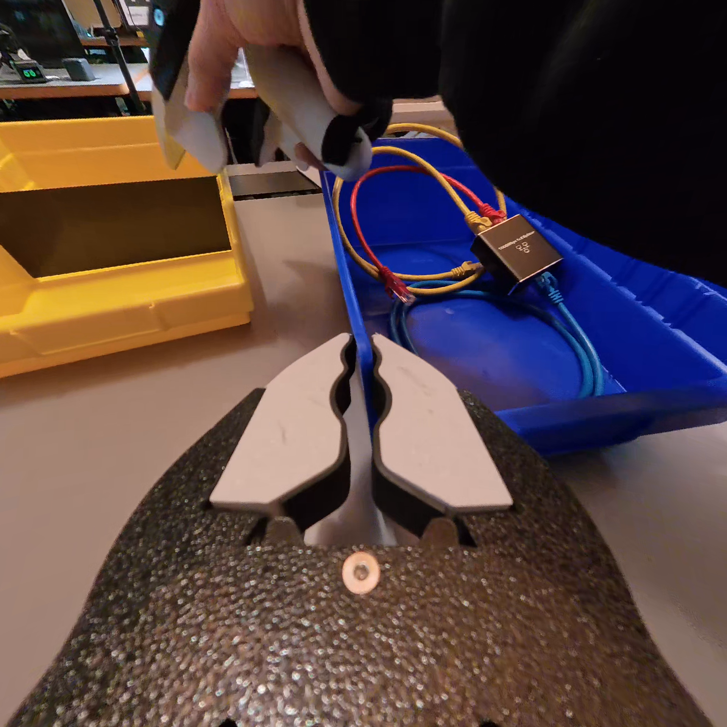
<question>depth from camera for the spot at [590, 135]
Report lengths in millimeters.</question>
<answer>~89 millimeters</answer>
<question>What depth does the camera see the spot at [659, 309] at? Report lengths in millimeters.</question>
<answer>~197 millimeters</answer>
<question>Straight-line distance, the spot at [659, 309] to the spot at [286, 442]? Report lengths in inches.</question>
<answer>~10 inches</answer>
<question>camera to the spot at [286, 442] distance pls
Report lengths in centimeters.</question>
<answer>~8 centimeters</answer>
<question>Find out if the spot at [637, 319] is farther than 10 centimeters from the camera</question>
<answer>yes</answer>
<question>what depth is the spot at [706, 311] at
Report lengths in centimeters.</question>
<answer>~17 centimeters</answer>
